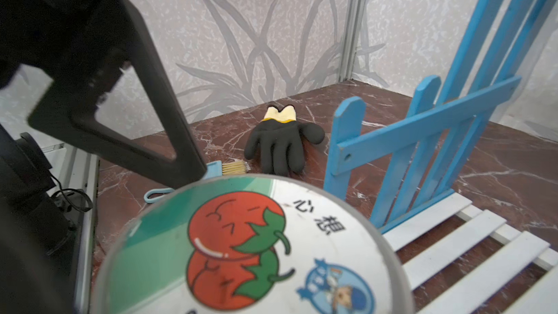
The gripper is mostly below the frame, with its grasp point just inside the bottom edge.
Straight-line range from the fingertips to the lid at [240, 230]: 4.3 centimetres.
